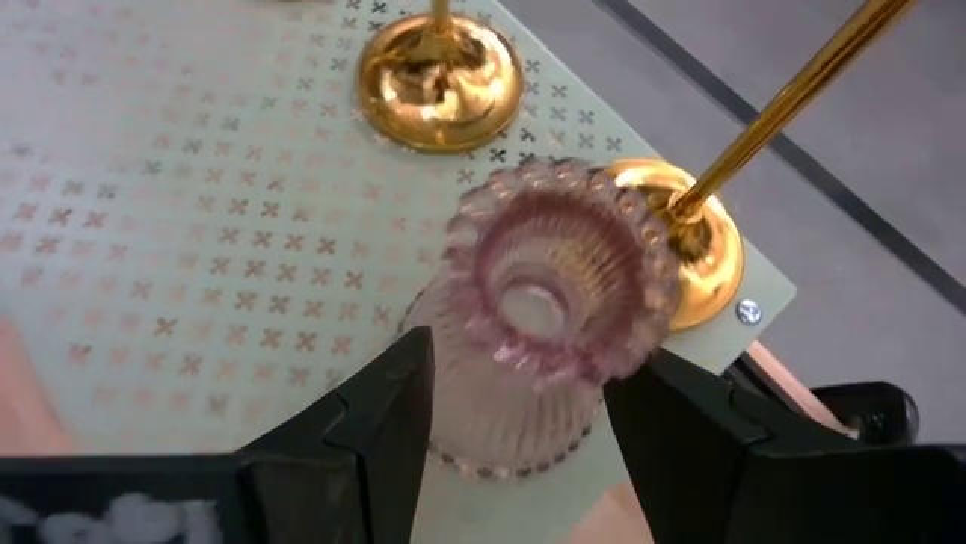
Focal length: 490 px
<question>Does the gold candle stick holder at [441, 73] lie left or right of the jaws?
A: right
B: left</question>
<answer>B: left</answer>
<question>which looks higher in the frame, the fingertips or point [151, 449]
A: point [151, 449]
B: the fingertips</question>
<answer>B: the fingertips</answer>
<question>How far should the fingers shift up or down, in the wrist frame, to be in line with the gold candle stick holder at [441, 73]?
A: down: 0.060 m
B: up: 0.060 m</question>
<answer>B: up: 0.060 m</answer>
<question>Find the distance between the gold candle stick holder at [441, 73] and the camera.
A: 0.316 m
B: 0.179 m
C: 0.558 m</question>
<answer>B: 0.179 m</answer>
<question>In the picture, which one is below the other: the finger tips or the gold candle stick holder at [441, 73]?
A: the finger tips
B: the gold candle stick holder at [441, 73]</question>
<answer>A: the finger tips</answer>
